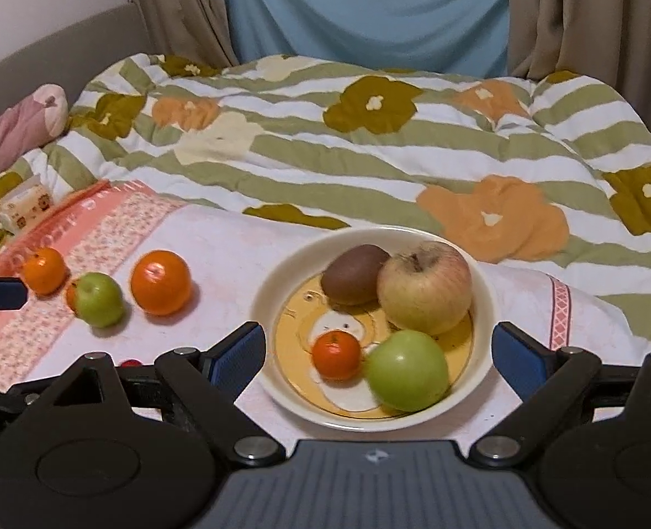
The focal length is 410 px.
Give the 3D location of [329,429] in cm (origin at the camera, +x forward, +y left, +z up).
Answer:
(28.4, -0.1, -12.0)

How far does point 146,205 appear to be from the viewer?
53.1cm

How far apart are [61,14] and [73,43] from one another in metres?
0.180

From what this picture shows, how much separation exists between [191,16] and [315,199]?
3.994 feet

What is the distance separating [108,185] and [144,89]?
89.9 cm

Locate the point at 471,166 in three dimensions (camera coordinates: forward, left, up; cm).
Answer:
(77.9, -29.2, 19.7)

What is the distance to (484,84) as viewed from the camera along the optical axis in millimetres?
1062

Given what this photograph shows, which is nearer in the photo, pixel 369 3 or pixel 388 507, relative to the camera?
pixel 388 507

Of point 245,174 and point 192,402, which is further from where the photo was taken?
point 245,174

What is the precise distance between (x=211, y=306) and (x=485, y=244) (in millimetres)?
461

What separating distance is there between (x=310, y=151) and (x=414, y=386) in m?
0.744

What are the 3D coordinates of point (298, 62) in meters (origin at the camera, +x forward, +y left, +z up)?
(1.258, 0.104, 0.667)

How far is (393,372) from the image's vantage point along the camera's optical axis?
0.258 meters

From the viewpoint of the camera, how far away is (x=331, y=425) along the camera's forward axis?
0.251 m

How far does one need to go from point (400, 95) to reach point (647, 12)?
86.2 centimetres

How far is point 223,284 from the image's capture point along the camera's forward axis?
0.405 m

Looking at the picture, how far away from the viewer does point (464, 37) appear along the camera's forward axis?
1271 mm

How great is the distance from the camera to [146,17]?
4.854 ft

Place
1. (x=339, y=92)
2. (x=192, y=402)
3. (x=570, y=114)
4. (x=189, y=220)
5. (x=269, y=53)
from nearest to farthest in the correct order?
(x=192, y=402) < (x=189, y=220) < (x=570, y=114) < (x=339, y=92) < (x=269, y=53)

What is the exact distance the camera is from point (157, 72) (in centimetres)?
133.8

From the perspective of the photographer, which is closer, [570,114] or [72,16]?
[570,114]

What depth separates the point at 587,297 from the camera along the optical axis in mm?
326

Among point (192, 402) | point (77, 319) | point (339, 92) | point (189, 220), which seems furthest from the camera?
point (339, 92)
